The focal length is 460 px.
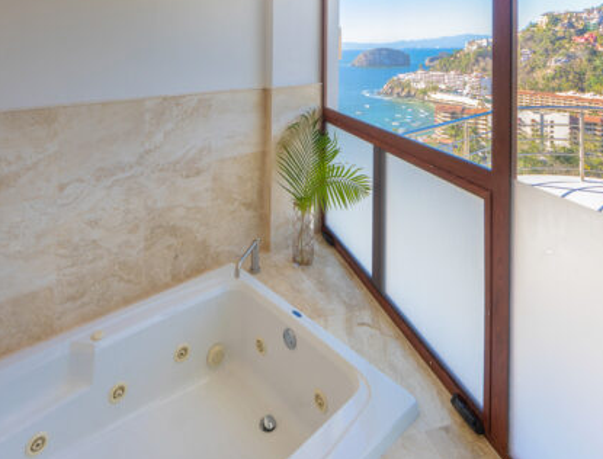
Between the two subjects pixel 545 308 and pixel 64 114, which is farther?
pixel 64 114

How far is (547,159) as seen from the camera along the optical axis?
4.70 ft

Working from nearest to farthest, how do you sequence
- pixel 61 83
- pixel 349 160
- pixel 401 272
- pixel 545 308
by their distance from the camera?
pixel 545 308 → pixel 61 83 → pixel 401 272 → pixel 349 160

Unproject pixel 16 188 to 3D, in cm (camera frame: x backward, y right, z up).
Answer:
(-201, -132, 19)

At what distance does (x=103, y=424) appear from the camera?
7.01 feet

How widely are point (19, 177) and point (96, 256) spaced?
1.81ft

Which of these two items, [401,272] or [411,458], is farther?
[401,272]

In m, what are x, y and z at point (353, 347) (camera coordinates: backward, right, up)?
(-2.28, 0.25, -0.57)

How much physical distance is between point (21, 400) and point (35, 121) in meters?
1.25

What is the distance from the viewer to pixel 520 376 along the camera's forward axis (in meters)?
1.66

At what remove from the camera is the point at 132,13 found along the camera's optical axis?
2257 millimetres

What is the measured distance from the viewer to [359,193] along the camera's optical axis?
2.77 metres

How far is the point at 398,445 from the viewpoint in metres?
1.73

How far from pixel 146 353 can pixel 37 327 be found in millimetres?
559

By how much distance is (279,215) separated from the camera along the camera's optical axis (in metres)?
3.14

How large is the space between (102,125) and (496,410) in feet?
7.00

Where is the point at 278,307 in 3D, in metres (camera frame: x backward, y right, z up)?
(-2.39, -0.13, -0.40)

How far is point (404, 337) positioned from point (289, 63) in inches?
71.0

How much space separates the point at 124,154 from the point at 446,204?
5.28ft

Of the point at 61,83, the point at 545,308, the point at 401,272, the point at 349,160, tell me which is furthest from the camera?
the point at 349,160

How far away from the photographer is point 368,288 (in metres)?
2.81

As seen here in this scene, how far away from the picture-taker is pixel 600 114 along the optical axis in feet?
4.10

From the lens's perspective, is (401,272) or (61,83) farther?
(401,272)
